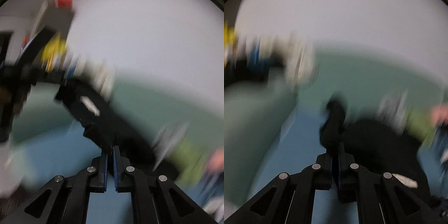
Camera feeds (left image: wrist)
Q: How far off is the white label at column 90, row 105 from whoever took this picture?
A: 0.196 meters
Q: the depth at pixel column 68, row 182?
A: 0.064 meters
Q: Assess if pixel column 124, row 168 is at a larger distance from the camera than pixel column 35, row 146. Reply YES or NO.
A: NO
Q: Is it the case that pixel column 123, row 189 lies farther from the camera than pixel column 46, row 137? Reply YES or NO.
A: NO
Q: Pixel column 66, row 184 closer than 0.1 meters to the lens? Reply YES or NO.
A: YES
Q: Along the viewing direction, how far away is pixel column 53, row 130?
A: 0.474 meters
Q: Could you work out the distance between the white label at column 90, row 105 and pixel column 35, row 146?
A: 0.347 meters
